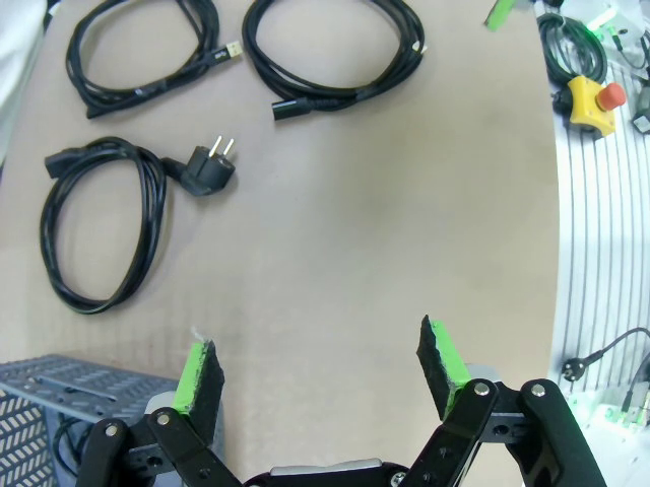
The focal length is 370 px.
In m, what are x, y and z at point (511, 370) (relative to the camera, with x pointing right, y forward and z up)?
(0.179, 0.296, -0.110)

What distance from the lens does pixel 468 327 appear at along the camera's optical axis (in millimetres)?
300

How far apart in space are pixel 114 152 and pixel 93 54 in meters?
0.14

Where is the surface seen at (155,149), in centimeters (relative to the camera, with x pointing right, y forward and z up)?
(-14.8, 30.6, 9.3)

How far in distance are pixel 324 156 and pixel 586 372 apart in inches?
18.71

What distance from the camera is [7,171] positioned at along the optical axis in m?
0.30

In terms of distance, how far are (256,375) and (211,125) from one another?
0.731ft

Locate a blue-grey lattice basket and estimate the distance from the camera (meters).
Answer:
[50,392], 0.194 meters

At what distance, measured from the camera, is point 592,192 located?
45.6cm

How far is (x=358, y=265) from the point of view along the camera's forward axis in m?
0.30

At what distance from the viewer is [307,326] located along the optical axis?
297 mm

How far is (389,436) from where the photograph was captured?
28.9 centimetres

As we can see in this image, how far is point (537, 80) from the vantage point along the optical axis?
332 mm

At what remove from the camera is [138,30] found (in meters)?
0.32

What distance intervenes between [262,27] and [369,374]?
345mm

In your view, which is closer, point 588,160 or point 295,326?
point 295,326

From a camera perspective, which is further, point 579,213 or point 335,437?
point 579,213

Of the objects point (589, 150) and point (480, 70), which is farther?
point (589, 150)
